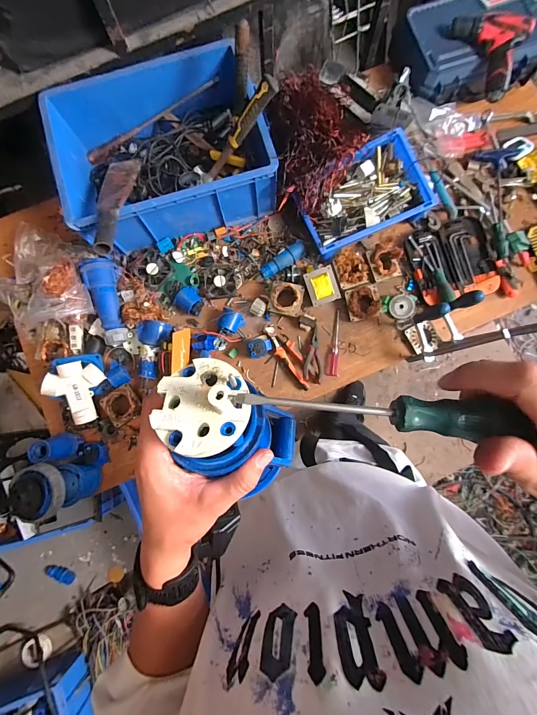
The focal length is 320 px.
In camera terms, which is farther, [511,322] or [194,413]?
[511,322]

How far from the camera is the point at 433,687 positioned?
0.620 ft

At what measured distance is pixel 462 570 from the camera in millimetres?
259

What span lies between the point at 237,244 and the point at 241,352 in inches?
11.55

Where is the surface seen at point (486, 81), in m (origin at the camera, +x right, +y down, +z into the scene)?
(0.561, -0.711, 0.830)

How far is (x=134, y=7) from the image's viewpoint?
71.5 cm

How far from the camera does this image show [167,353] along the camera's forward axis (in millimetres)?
772

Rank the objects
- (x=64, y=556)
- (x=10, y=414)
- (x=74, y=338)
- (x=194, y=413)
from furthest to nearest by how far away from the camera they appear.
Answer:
(x=64, y=556)
(x=10, y=414)
(x=74, y=338)
(x=194, y=413)

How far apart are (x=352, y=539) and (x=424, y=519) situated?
0.086 metres

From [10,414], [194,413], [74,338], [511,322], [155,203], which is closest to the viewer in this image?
[194,413]

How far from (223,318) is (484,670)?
732mm

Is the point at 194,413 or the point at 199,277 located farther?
the point at 199,277

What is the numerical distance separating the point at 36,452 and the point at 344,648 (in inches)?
29.00

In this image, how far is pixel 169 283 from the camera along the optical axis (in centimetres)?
84.2

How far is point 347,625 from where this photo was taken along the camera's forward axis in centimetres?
23.5

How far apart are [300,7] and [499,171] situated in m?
0.867

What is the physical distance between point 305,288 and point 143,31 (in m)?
0.708

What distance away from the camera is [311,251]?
2.878 ft

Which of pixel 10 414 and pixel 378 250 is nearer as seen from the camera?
pixel 378 250

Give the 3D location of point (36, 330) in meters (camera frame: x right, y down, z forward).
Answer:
(-0.616, -0.073, 0.857)

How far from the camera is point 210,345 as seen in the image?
820 millimetres

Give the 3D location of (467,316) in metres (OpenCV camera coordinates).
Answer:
(0.533, -0.111, 0.867)

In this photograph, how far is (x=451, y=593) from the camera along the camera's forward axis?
0.238 meters
